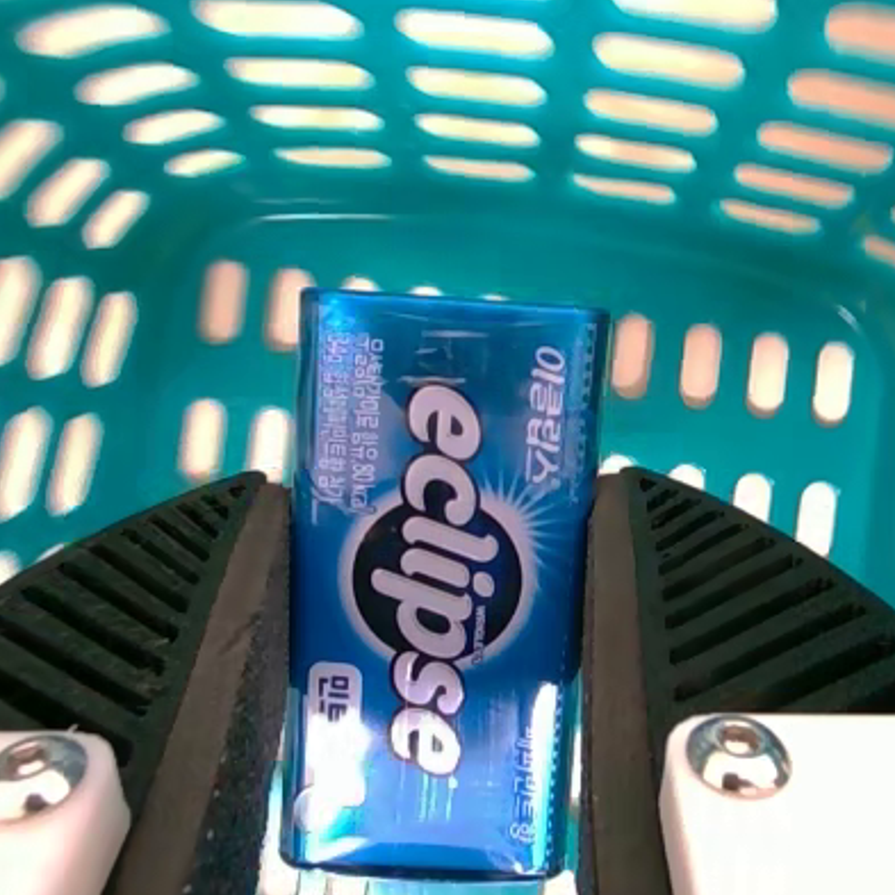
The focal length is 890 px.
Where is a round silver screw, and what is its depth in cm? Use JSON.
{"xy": [37, 773], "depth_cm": 6.6}
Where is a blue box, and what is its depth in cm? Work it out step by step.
Location: (447, 411)
Opposite edges: (417, 876), (455, 301)
Span in the image = √((455 − 417)² + (876 − 301)²) = 576 px
Actual span ≈ 7.3 cm
Distance = focal length × actual span / span in the image = 890 × 7.3 / 576 = 11.3 cm
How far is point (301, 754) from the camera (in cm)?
11.3
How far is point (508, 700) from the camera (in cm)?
11.3
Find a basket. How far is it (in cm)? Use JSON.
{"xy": [873, 153], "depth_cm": 16.9}
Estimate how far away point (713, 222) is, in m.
0.216
